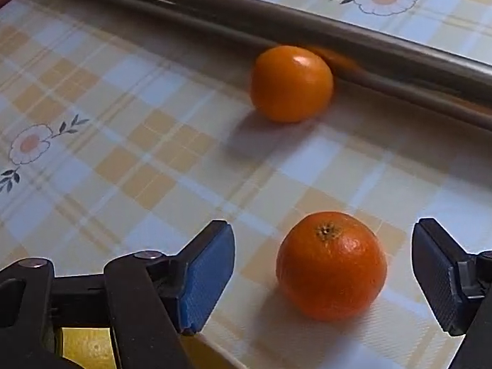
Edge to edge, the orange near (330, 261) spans 1.5 inches.
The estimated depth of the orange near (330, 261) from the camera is 6.6 inches.
